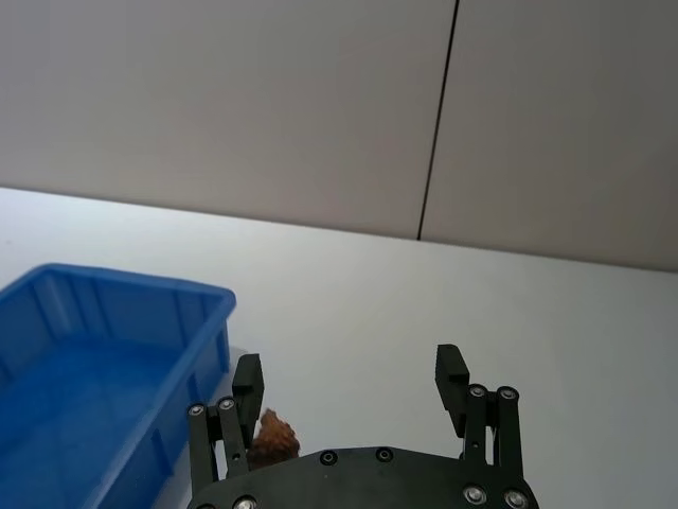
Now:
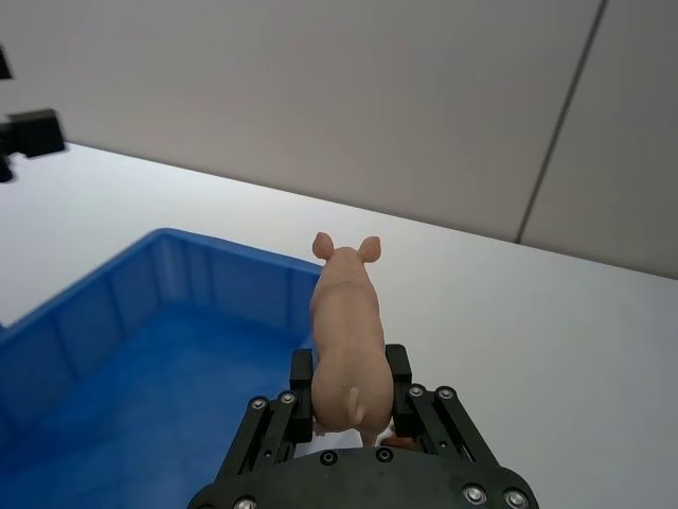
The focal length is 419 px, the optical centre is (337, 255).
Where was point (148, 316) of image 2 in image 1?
[38, 353]
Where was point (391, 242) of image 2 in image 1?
[291, 251]
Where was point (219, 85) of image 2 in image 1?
[111, 112]
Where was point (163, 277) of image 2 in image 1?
[52, 312]
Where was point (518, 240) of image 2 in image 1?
[419, 236]
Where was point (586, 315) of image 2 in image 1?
[472, 301]
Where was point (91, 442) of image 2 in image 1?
out of view
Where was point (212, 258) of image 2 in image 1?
[99, 288]
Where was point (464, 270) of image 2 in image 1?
[363, 272]
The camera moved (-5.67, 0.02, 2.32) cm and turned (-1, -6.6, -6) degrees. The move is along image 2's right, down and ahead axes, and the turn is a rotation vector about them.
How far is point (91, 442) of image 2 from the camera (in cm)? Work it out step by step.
In image 1: out of view, so can't triangulate
Depth ~ 26.3 cm
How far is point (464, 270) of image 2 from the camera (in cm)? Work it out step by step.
In image 1: (363, 272)
Lens distortion: small
Corrected for the turn = (363, 272) rotated by (1, 6.6, 6) degrees = (410, 270)
Parallax in x = 410 - 464 = -54 px
Pixels from centre = 410 - 337 = 73 px
Depth = (focal length * move right - pixels from centre * move ahead) / parallax = (419 * (-5.67) - 73 * 2.32) / (-54) = (-2375.73 - 169.36) / (-54) = -2545.09 / (-54) = 47.1 cm
